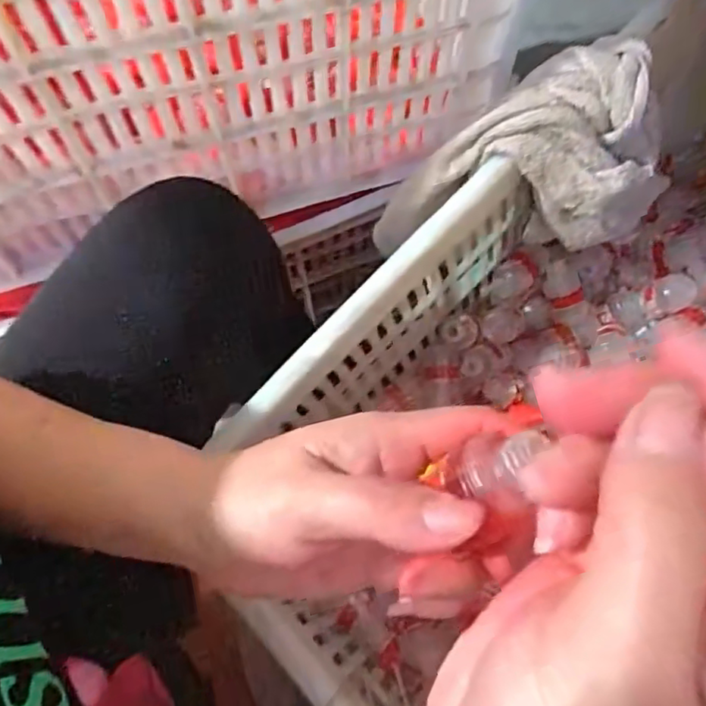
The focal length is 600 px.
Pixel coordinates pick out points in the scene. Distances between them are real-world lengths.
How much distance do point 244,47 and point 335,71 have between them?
0.241 ft

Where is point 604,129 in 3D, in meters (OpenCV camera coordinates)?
(0.172, -0.154, 0.414)

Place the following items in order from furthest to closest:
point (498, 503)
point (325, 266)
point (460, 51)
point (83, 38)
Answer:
point (325, 266) → point (460, 51) → point (83, 38) → point (498, 503)

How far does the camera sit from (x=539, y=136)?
40.4 centimetres

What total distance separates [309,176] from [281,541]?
1.319 feet

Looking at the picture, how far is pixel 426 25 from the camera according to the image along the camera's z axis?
0.417 metres

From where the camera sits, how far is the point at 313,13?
0.377 m

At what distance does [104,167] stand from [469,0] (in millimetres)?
281

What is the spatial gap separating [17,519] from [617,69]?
1.398ft

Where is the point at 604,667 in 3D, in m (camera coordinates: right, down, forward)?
(0.043, 0.053, 0.102)

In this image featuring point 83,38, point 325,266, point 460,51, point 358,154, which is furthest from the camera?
point 325,266

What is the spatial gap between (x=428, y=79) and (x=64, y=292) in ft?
1.002

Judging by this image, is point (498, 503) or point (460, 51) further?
point (460, 51)

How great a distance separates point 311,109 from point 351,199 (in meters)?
0.108

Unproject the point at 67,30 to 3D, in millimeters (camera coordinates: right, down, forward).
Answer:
(-162, -183, 342)

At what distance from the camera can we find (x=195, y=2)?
1.152 ft

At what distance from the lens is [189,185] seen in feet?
1.306

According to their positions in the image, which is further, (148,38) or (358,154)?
(358,154)

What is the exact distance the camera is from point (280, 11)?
14.51 inches

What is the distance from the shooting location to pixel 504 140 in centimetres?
41.3

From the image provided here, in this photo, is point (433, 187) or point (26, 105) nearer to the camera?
point (26, 105)

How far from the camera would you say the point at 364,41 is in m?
0.414

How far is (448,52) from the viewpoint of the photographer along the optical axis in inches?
17.49
